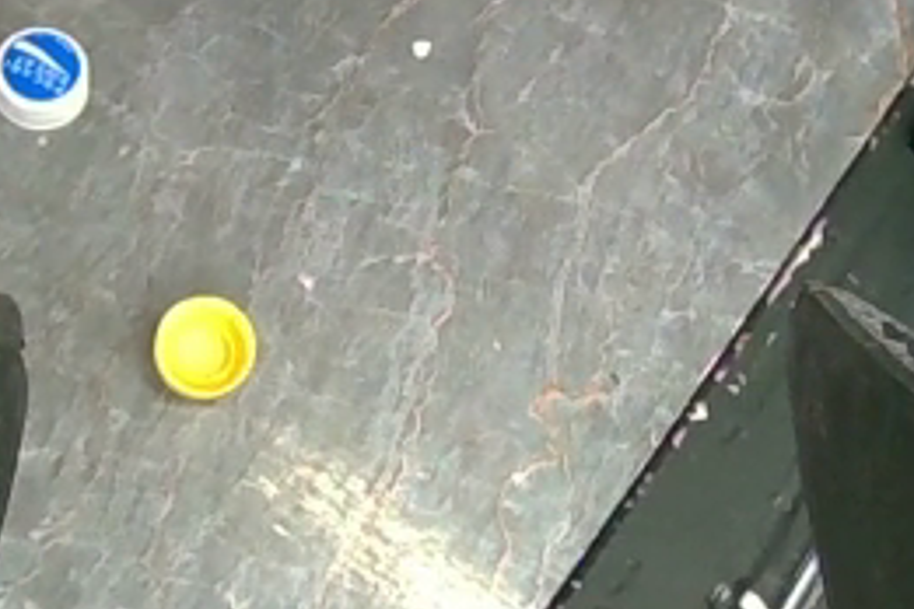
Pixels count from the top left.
> Against the yellow cap at [201, 344], is the whitish-blue cap at [36, 75] positioned right or left in this shot?
left
> I need to know whether the yellow cap at [201, 344] is too wide for fingers that open to 20 mm. Is it?
Yes
> To land on the yellow cap at [201, 344], should the whitish-blue cap at [36, 75] move up or down on screen?
down
